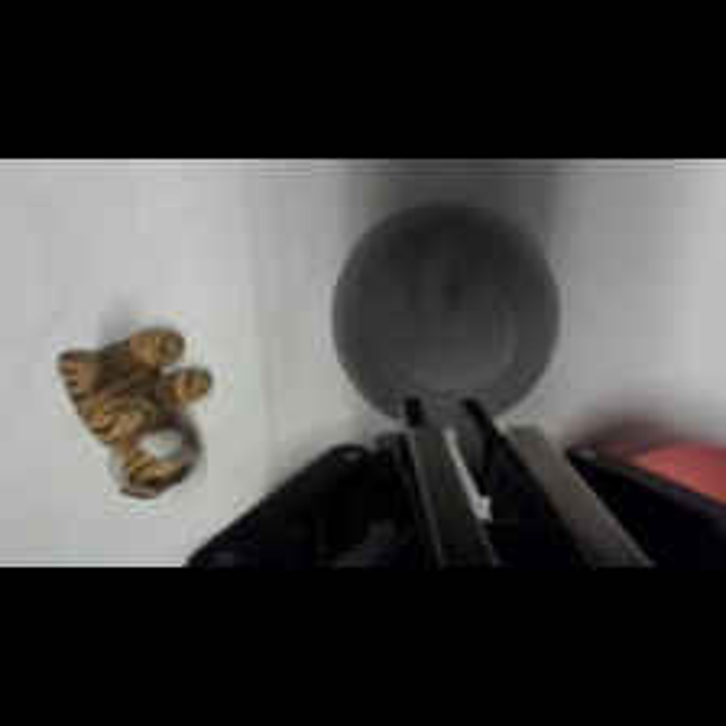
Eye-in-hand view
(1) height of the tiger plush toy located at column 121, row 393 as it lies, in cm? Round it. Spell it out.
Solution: eight centimetres
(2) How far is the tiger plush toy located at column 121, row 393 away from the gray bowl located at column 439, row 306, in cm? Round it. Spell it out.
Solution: twenty-four centimetres
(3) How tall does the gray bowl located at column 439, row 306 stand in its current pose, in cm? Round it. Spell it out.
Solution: six centimetres
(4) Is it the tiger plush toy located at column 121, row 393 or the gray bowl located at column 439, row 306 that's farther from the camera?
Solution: the tiger plush toy
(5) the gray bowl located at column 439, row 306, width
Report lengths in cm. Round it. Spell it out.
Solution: fifteen centimetres
